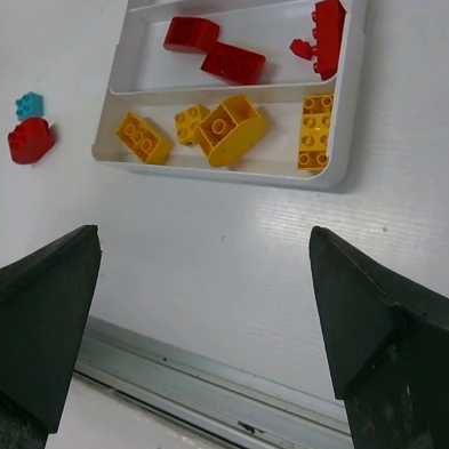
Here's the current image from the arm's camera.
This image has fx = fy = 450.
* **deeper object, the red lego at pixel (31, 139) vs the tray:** red lego
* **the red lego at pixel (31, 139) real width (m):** 0.063
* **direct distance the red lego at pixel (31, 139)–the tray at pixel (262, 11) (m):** 0.325
